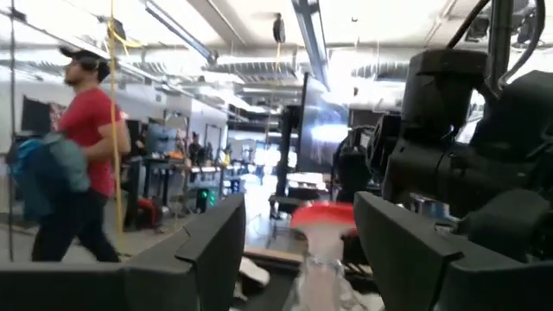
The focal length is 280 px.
How far back from the lens is the spot at 34,126 in meters?
Answer: Around 4.613 m.
which one is more distant the spot at 294,265 or the spot at 153,111
Answer: The spot at 153,111.
Need depth of the spot at 179,104 from the camera. In meters, please.
Answer: Around 5.582 m.
Estimate the distance from the camera to the spot at 518,206. In meters, please.
Answer: Around 0.161 m.
Could you work out the distance between the spot at 34,126 and the spot at 179,104 in meters?
Answer: Around 2.352 m.
Say the depth of the spot at 182,262. In meters, please.
Answer: Around 0.057 m.
